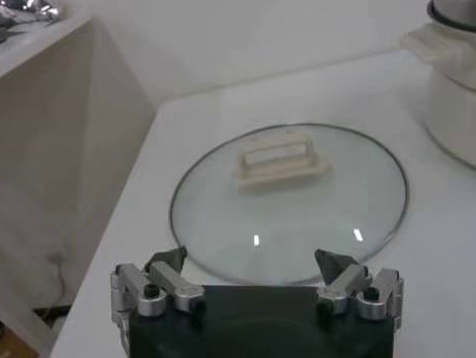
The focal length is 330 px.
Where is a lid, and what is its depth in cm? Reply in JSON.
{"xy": [289, 204], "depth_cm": 38.2}
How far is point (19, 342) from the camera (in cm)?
116.8
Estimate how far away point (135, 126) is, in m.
0.76
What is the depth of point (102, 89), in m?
0.71
